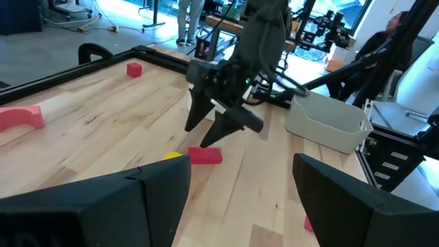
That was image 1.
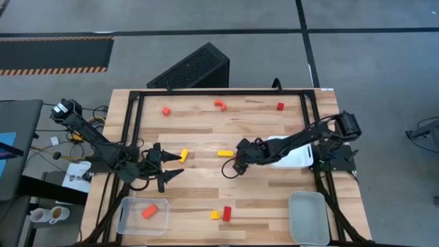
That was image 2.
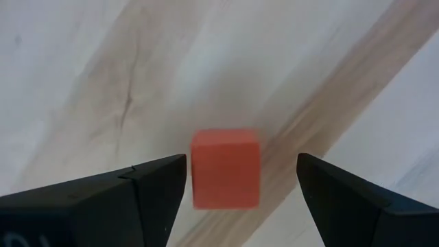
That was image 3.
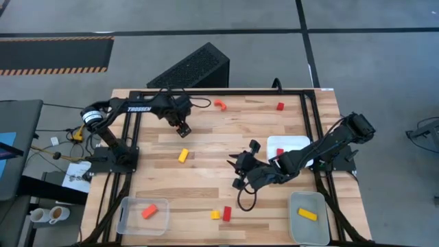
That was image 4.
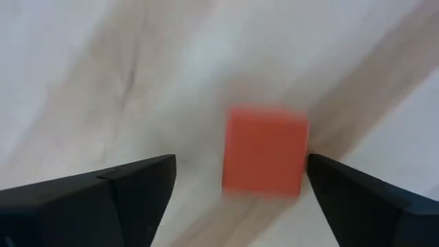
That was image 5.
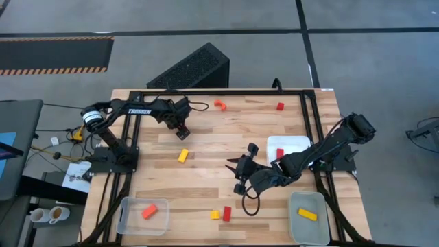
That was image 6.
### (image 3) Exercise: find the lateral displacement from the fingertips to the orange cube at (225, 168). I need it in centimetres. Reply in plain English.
About 0.9 cm left.

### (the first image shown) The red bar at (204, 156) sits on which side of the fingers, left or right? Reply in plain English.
Left, judging by the image.

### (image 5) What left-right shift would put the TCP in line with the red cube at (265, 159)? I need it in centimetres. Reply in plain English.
Approximately 0.9 cm right.

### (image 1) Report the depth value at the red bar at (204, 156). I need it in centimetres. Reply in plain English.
I'd estimate 41.3 cm.

